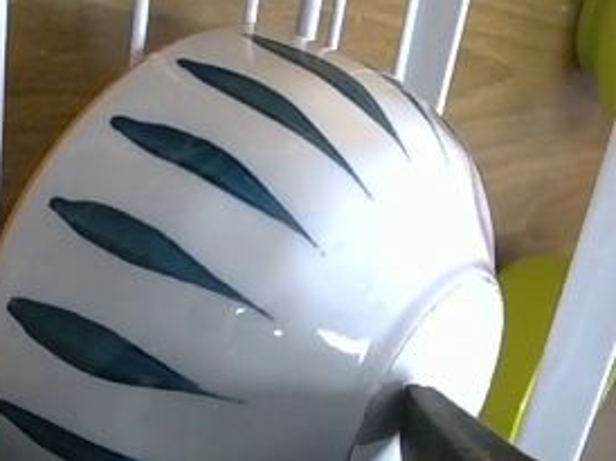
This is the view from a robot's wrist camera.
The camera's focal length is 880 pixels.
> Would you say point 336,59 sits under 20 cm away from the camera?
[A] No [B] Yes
B
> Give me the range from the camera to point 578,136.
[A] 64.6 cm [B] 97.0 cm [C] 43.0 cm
C
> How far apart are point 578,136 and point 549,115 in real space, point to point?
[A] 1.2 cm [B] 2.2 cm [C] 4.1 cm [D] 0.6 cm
C
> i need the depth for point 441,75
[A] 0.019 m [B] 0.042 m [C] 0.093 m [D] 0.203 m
D
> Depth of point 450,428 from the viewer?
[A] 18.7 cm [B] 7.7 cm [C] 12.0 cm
C
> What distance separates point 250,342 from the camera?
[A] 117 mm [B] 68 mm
A
